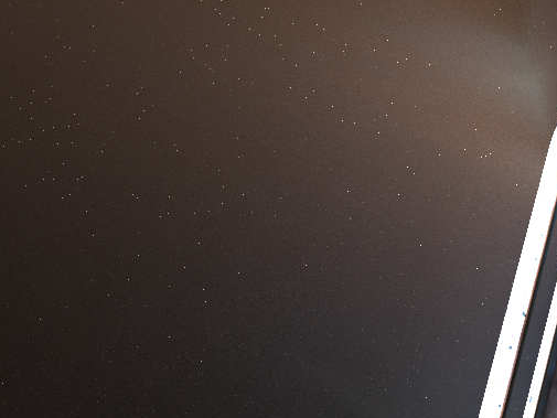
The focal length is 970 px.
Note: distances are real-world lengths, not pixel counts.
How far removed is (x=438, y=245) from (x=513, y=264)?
195 cm

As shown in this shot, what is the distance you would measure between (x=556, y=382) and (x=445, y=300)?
26.7ft

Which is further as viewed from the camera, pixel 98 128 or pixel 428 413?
pixel 428 413

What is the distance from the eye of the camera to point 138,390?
1.30m

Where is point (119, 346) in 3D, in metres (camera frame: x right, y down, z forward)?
(-0.18, 0.16, 1.21)

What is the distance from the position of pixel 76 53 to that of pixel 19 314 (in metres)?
0.26

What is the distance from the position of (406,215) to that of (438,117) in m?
0.26

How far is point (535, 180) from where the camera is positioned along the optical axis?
4704 mm

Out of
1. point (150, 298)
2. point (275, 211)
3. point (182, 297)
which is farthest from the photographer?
point (275, 211)

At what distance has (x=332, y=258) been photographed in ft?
6.28

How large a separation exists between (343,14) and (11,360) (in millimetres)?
823

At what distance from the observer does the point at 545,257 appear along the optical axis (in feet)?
20.7

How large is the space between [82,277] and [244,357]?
58cm

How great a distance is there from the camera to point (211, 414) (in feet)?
5.10

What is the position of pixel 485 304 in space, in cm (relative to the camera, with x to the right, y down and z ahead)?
(87, 40, 412)

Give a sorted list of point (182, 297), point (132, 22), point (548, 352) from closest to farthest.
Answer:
point (132, 22) < point (182, 297) < point (548, 352)

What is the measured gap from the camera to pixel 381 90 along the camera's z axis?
6.26ft

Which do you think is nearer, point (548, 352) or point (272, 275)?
point (272, 275)

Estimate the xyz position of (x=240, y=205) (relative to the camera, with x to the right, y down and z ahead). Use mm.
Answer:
(-53, -6, 1426)

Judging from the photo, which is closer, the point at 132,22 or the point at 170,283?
the point at 132,22

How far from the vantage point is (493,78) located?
3.00 m

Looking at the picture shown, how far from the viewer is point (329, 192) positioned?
1781mm

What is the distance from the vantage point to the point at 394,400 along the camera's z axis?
2828 millimetres
